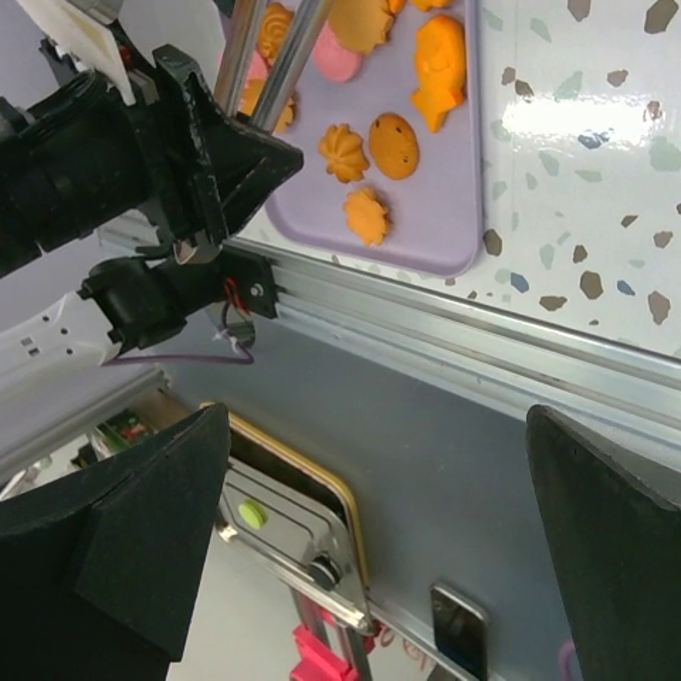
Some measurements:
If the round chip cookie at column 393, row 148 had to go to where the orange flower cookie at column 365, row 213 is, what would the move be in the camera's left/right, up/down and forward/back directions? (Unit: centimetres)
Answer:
left: 2.0; down: 3.5; forward: 3.9
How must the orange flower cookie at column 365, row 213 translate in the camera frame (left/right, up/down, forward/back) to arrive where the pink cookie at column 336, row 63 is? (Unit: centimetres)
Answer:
left: 1.8; up: 9.0; back: 4.5
